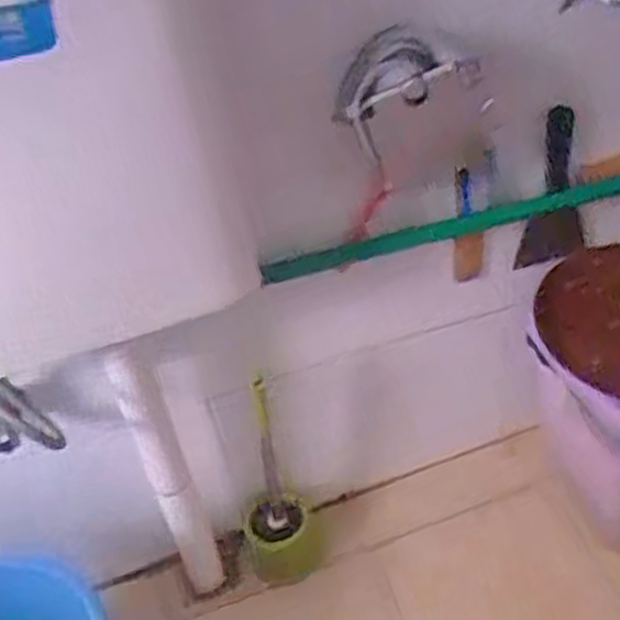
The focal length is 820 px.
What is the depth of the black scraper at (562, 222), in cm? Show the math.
Edges: (566, 104), (531, 265)
Real size: about 23.2 cm
Size in pixels = sqrt((566 - 531)^2 + (265 - 104)^2) = 165 px
Depth = focal length * real size / size in pixels = 820 * 23.2 / 165 = 115.3 cm
